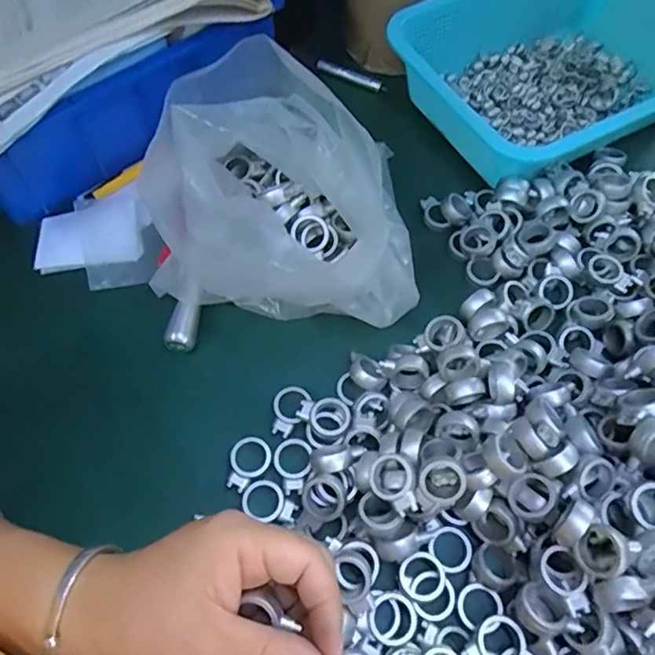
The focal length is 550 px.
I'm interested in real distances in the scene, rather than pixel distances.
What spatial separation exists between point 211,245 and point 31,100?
0.513ft

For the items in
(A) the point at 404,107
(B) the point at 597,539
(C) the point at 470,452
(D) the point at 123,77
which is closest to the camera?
(B) the point at 597,539

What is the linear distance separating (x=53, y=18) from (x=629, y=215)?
0.438m

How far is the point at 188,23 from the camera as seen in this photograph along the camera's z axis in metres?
0.411

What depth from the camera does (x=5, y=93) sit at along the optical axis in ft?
1.247

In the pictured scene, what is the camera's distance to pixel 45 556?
257 millimetres

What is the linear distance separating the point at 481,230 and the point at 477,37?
0.225 metres

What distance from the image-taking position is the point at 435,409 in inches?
13.94

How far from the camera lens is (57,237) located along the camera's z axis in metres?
0.428

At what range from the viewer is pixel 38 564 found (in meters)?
0.253

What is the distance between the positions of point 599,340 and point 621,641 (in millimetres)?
193

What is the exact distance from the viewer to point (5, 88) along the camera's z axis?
38.2 centimetres

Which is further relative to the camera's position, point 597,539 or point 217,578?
point 597,539

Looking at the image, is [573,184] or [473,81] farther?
[473,81]

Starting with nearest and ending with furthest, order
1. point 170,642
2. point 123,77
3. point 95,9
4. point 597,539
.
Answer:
point 170,642, point 597,539, point 95,9, point 123,77

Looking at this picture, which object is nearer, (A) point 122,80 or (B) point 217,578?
(B) point 217,578

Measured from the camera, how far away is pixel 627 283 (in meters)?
0.403

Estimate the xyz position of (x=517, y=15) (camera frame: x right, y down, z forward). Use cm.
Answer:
(18.4, -30.2, 53.3)

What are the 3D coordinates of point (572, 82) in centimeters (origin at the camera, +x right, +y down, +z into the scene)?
(22.3, -22.3, 50.3)

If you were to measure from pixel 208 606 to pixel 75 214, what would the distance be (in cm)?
33.1

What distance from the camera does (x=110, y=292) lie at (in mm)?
413

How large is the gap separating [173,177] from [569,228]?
0.302 meters

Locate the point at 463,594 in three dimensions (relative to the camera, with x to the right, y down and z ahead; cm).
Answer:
(7.7, 15.1, 31.2)
